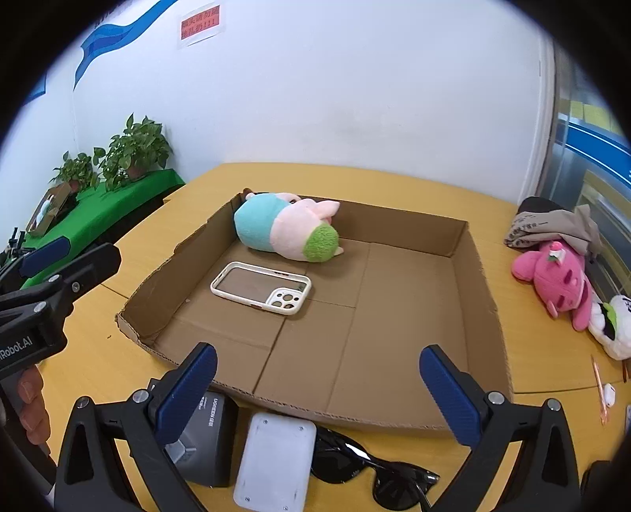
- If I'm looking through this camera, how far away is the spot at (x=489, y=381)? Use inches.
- Looks like 7.7 inches.
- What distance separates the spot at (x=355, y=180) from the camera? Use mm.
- Approximately 749 millimeters.
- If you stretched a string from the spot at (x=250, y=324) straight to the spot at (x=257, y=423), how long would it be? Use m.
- 0.145 meters or so.
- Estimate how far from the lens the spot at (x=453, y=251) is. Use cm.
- The camera is 41.4 centimeters from the spot at (x=453, y=251).
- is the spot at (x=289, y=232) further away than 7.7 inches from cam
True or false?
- true
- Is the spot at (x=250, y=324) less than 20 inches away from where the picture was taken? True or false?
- true
